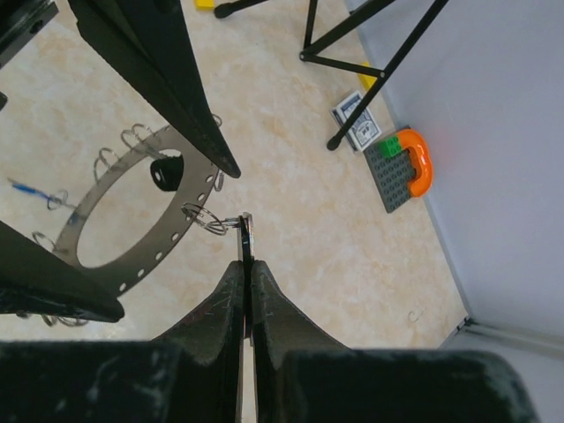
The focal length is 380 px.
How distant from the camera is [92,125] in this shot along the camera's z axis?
459 mm

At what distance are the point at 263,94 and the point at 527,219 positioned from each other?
500 millimetres

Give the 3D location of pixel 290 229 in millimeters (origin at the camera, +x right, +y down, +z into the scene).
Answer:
(13, 28, 609)

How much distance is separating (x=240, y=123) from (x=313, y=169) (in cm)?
14.8

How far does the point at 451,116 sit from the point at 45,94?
0.64 m

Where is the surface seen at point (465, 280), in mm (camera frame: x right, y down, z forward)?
(393, 148, 839)

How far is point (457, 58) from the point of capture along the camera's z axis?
2.091 feet

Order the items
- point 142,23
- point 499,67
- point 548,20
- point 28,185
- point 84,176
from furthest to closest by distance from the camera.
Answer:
1. point 499,67
2. point 548,20
3. point 84,176
4. point 28,185
5. point 142,23

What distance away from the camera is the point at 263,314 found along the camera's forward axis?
0.09 m

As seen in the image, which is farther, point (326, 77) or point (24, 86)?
point (326, 77)

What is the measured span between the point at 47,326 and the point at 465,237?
744 millimetres

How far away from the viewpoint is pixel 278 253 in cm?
59.5

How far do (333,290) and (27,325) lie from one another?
1.457 feet

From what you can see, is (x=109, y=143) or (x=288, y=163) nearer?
(x=109, y=143)

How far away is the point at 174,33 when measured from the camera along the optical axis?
0.10 metres

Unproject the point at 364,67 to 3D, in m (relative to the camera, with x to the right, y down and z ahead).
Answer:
(0.115, -0.203, 0.545)

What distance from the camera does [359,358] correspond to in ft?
0.11

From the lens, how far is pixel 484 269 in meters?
0.79

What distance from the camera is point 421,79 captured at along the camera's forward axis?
0.70 meters

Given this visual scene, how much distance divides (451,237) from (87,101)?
28.31 inches

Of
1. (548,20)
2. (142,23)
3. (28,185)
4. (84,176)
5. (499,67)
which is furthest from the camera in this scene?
(499,67)

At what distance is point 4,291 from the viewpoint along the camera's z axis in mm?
98

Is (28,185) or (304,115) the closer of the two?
(28,185)
